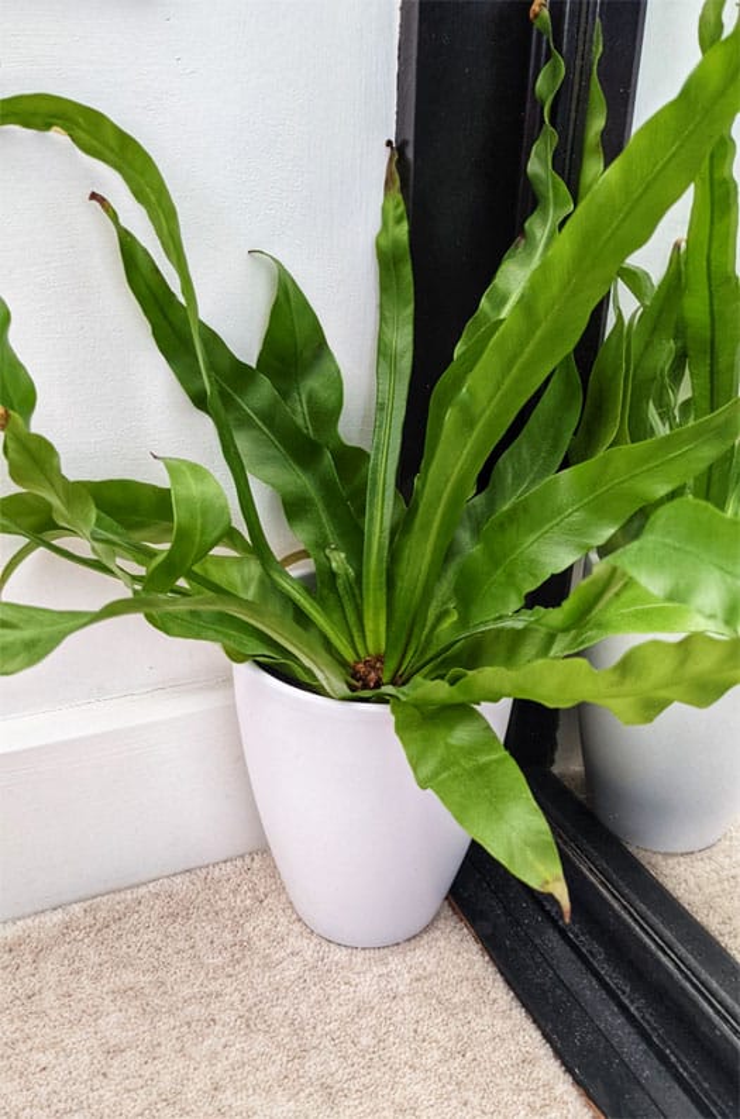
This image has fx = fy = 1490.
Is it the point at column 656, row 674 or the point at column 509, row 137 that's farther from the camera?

point at column 509, row 137

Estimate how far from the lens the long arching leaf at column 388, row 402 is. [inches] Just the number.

29.4

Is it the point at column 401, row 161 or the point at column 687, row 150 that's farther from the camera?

point at column 401, row 161

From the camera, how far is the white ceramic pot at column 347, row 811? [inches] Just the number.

28.3

